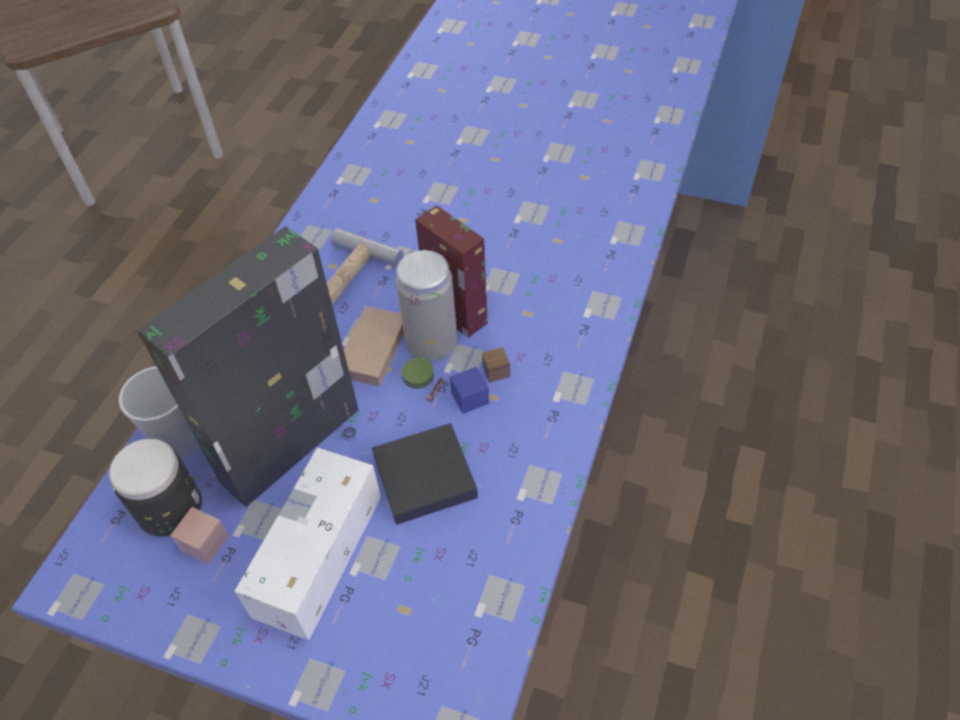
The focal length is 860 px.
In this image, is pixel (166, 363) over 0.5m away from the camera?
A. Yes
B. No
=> A
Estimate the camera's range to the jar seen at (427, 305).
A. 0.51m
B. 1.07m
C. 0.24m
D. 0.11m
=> B
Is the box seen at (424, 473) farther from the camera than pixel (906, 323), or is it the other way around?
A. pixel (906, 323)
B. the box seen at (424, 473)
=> A
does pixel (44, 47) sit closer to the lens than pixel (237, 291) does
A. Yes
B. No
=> B
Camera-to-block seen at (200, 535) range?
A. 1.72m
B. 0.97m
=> B
